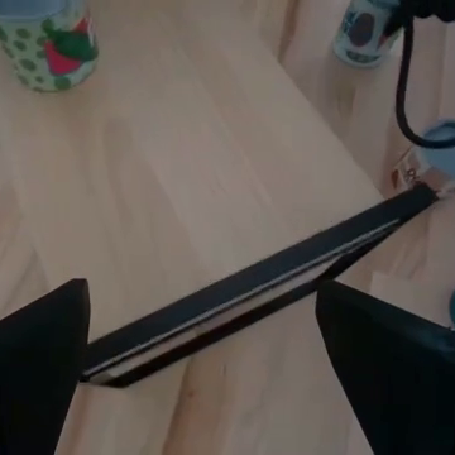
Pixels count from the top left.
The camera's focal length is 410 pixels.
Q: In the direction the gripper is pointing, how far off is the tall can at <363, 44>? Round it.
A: Around 0.38 m.
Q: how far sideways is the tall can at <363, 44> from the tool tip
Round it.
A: 0.19 m right.
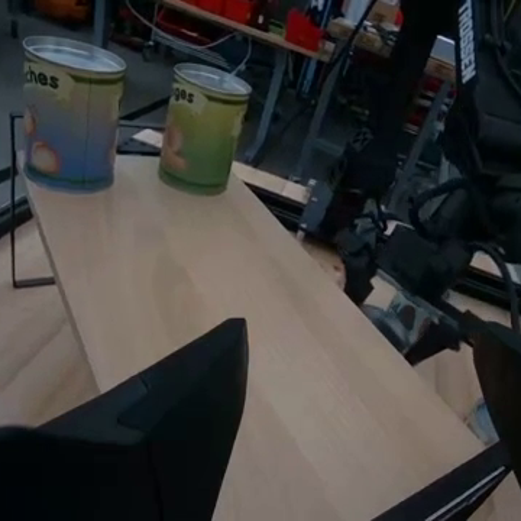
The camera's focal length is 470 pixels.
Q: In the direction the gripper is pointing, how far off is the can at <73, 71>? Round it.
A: Around 0.25 m.
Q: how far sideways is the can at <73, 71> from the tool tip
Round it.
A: 0.19 m left.
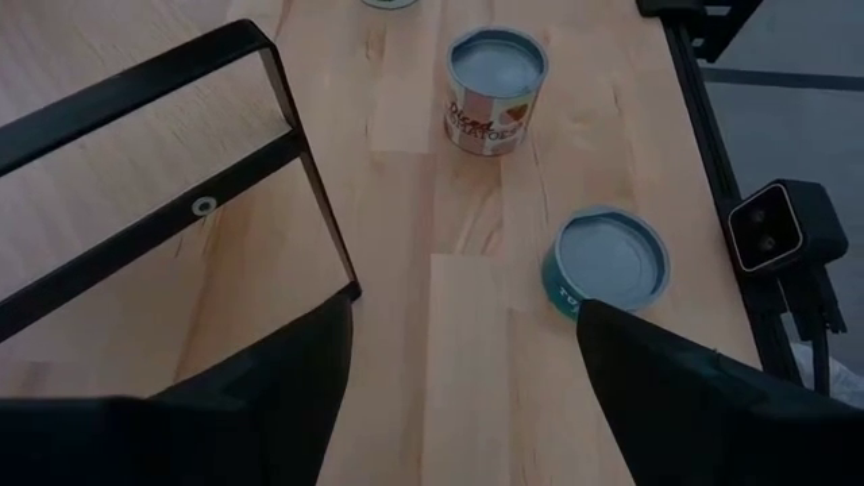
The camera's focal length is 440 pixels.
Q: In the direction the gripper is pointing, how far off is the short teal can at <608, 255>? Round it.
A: Around 0.14 m.
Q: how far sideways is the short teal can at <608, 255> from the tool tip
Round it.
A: 0.09 m right.
